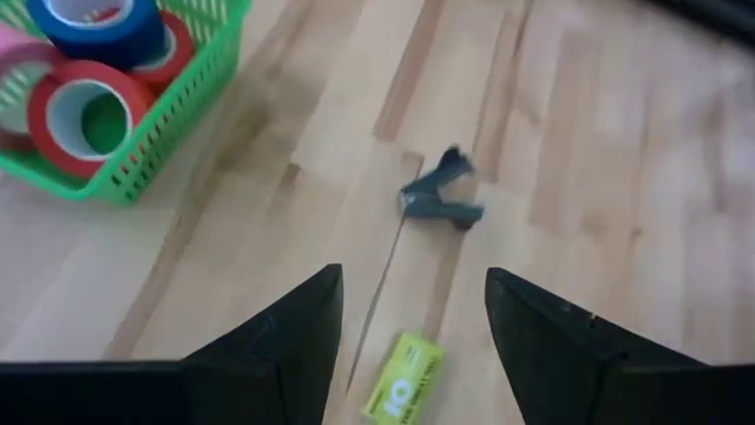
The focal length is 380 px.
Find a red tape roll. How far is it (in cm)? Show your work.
Position in the image: (83, 80)
Opposite edges: (47, 159), (114, 69)
Span in the image = √((114 - 47)² + (159 - 69)²) = 112 px
True span ≈ 6.1 cm
Distance = focal length · true span / span in the image = 380 · 6.1 / 112 = 20.7 cm
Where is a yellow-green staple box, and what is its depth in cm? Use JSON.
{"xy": [402, 391], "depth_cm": 23.1}
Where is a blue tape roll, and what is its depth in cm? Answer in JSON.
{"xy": [119, 40], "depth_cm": 21.0}
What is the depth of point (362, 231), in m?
0.268
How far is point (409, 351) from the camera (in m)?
0.239
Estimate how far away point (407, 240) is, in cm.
27.4
